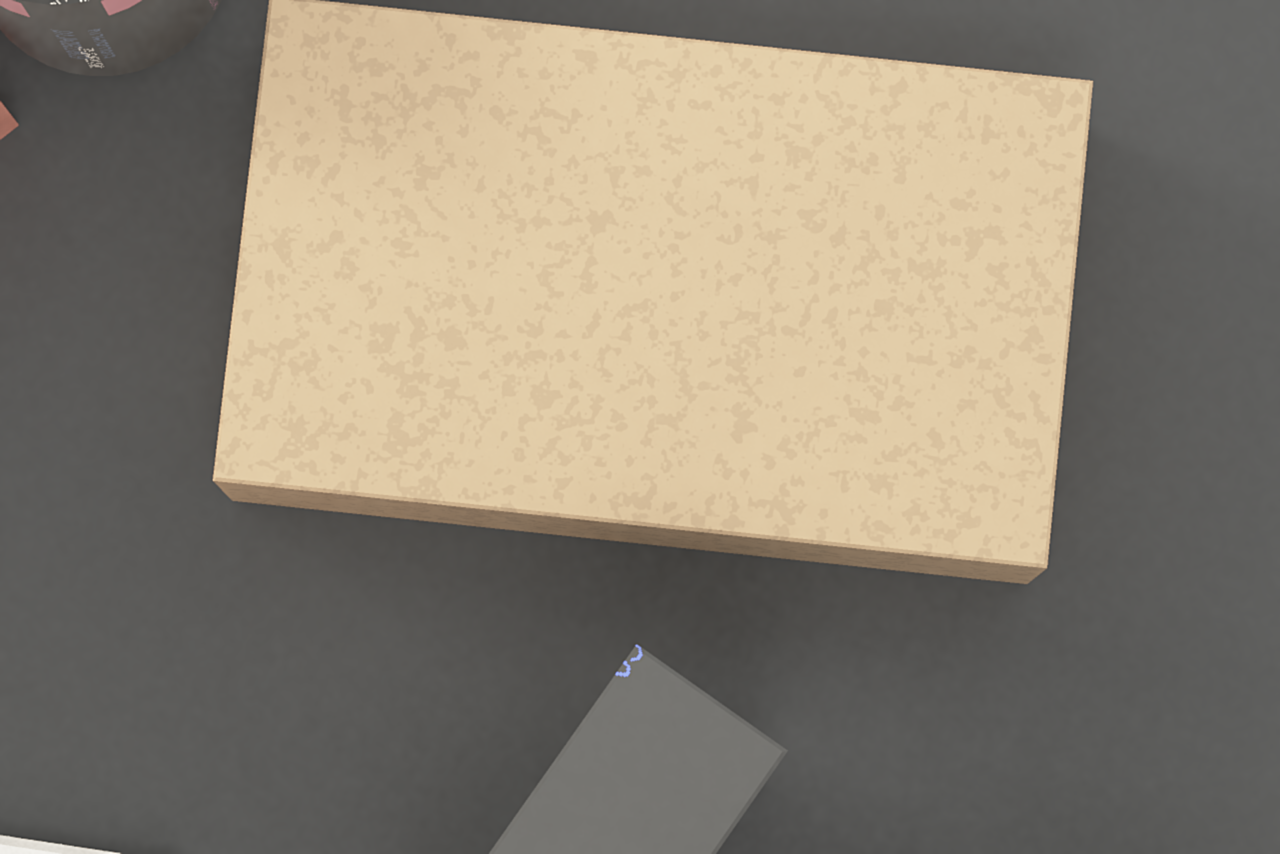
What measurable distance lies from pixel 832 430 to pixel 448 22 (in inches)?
5.03

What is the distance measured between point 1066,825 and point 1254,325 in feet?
0.42

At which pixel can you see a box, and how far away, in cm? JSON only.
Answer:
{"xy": [654, 290], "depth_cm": 95.1}

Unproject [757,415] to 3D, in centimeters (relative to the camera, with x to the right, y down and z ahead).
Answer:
(2.7, -0.3, 94.8)

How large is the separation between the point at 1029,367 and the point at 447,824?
174 mm

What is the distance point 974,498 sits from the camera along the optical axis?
946 millimetres

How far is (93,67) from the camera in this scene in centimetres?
98.9

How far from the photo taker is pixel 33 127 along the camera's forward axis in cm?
100.4

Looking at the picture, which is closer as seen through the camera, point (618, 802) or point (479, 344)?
point (618, 802)

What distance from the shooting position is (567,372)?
3.113 feet

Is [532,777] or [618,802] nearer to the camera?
[618,802]

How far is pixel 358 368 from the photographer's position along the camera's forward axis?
3.113 ft

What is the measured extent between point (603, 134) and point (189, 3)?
0.336ft

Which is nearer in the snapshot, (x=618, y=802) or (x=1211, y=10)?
(x=618, y=802)

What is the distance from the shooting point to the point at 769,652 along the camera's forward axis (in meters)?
0.99

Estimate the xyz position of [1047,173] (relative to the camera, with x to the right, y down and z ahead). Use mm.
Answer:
(93, -58, 954)

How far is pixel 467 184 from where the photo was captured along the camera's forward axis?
3.129 feet

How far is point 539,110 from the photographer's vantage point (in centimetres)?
95.6
